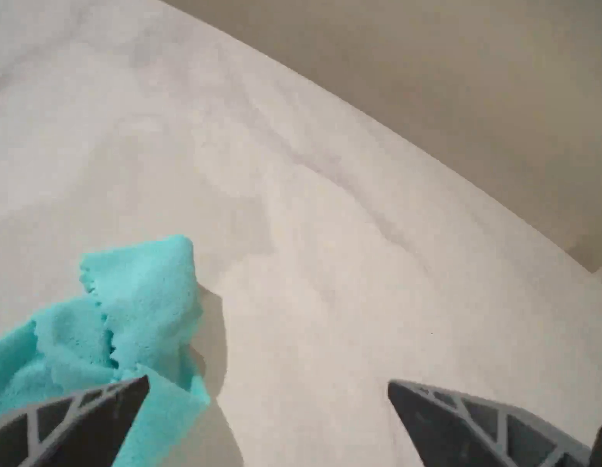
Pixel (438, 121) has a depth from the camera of 870mm.
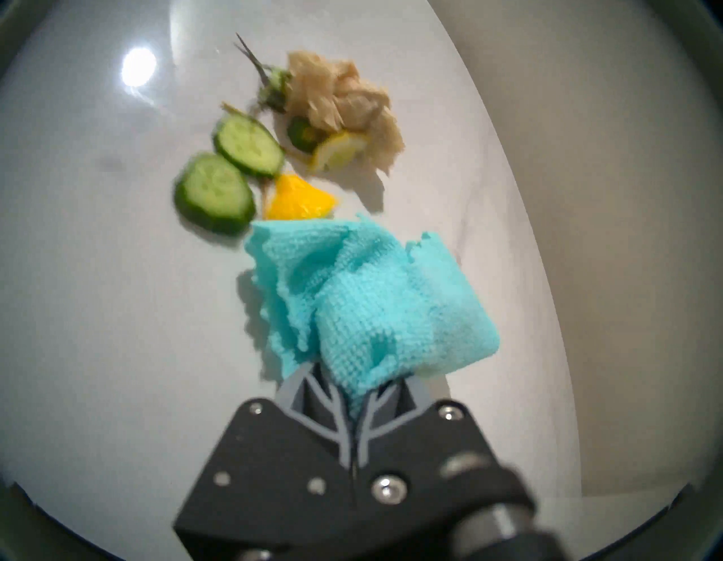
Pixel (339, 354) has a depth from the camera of 86mm.
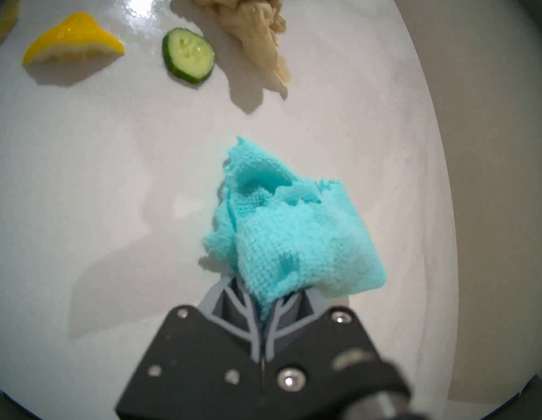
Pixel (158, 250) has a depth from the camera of 89mm.
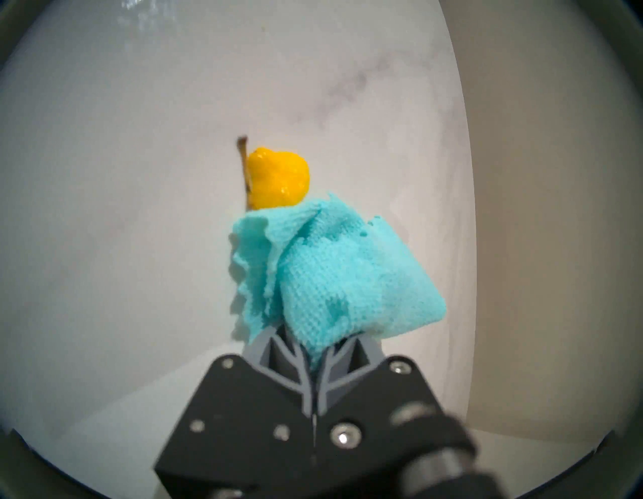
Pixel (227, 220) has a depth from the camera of 90mm.
